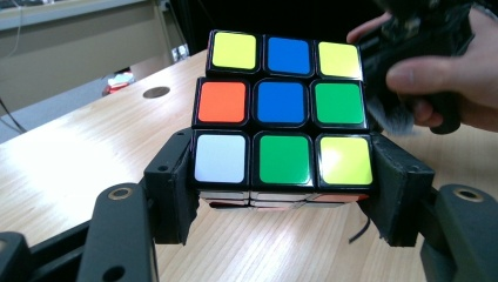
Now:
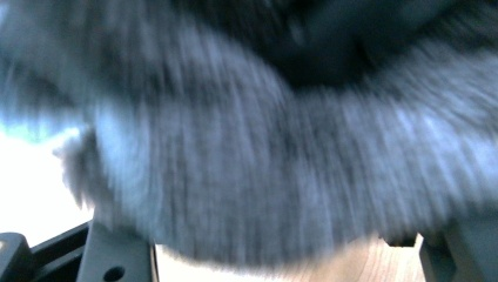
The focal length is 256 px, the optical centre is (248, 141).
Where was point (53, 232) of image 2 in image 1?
hidden
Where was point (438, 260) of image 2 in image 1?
on the gripper
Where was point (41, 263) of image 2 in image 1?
on the gripper
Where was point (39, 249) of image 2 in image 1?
on the gripper
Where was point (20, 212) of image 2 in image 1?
out of view
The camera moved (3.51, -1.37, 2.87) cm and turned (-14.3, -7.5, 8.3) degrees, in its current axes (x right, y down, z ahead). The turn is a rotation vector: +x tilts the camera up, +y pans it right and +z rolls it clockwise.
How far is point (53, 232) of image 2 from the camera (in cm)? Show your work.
In image 1: hidden, so can't triangulate
Depth by eye ≈ 22.0 cm
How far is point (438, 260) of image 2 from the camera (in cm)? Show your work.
In image 1: it moves with the camera, so can't triangulate
Depth by eye ≈ 6.7 cm
